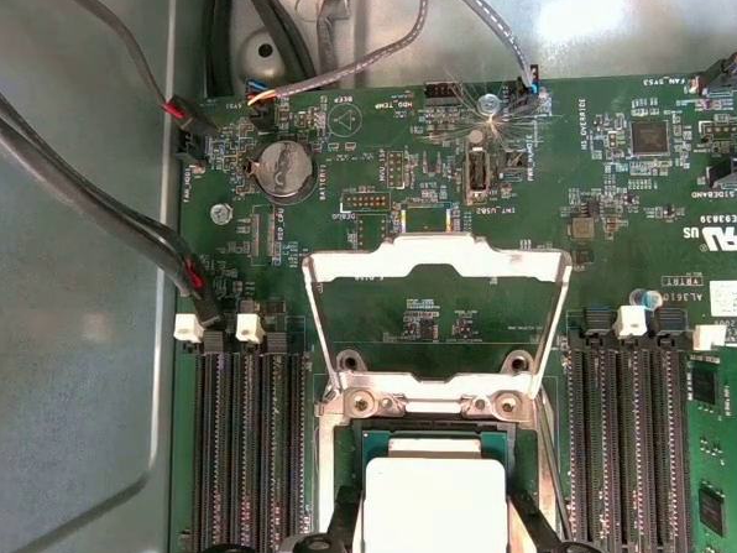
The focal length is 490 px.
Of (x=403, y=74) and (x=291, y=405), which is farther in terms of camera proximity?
(x=403, y=74)

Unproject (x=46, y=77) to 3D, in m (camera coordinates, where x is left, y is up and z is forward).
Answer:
(0.079, 0.049, 0.120)

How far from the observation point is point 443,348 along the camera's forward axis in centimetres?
16.2

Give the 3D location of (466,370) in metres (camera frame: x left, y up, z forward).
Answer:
(-0.032, -0.031, 0.160)

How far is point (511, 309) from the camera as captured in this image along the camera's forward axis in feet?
0.526

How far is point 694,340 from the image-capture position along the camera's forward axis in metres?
0.137

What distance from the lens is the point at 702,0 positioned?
17.6cm

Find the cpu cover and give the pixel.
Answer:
[434, 260]

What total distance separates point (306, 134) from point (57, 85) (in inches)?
3.00

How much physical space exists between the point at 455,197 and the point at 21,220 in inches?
4.81

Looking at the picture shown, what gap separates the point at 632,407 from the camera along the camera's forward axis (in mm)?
150

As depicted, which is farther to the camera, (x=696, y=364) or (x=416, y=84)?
(x=416, y=84)

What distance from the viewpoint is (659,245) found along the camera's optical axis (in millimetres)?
156

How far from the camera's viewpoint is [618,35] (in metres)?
0.179

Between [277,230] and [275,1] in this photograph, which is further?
[275,1]

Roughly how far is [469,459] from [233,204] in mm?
117

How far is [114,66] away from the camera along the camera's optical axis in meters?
0.146

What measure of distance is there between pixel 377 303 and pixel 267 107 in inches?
3.00

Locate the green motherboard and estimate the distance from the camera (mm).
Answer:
(620,197), 159 mm
